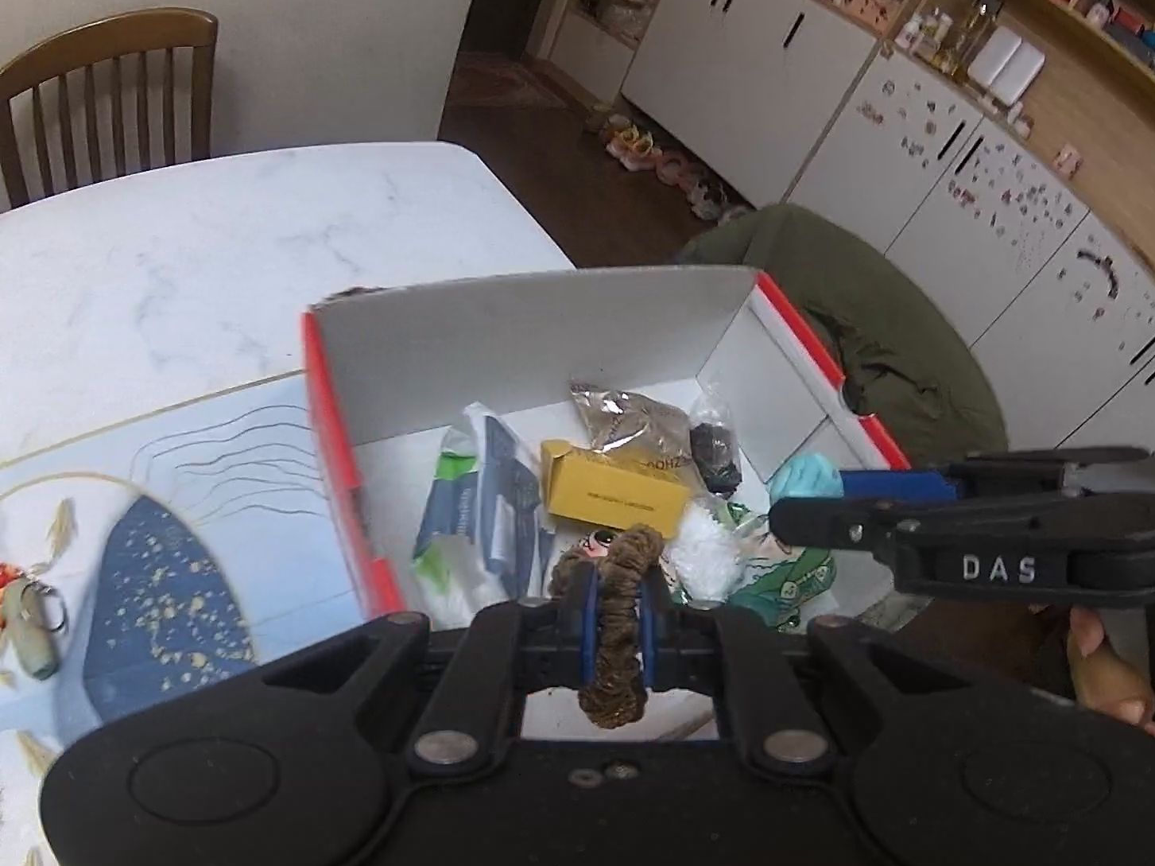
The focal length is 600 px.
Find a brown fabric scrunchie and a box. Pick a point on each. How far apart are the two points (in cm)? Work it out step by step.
Brown fabric scrunchie: pixel (611, 701), depth ≈ 13.8 cm
Box: pixel (585, 486), depth ≈ 29.6 cm
Offset in the image plane ≈ 4.5 cm
Depth offset = 29.6 - 13.8 = 15.8 cm
Total distance = sqrt(offset in the image plane^2 + depth offset^2) = sqrt(4.5^2 + 15.8^2) = 16.4 cm
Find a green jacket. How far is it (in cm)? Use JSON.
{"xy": [912, 371], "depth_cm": 63.5}
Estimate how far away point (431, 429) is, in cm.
33.9
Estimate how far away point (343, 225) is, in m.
0.419
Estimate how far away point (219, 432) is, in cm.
28.6
